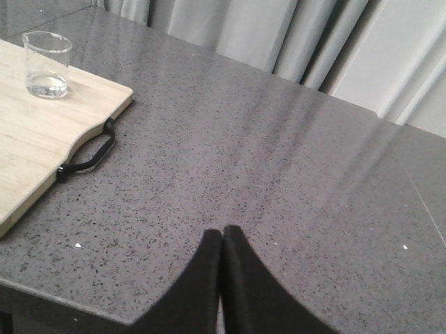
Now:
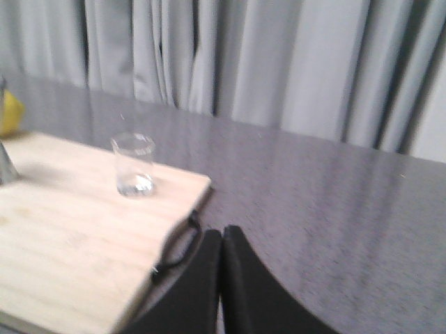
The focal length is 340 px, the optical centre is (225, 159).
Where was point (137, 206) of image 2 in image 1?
[48, 107]
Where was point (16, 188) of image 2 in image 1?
out of view
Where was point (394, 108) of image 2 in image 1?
[324, 47]
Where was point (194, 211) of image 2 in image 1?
[110, 119]
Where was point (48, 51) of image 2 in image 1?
out of view
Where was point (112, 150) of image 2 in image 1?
[23, 46]
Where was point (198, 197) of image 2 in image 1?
[116, 106]
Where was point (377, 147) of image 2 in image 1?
[301, 83]
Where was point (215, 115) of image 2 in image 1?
[149, 25]
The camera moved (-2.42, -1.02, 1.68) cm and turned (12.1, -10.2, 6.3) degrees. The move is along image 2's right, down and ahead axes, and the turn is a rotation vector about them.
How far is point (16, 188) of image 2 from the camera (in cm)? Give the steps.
Match in image 1: out of view, so can't triangulate
Depth by eye ≈ 39.8 cm
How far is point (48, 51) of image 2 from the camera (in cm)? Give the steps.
Match in image 1: out of view, so can't triangulate
Depth by eye ≈ 85.2 cm
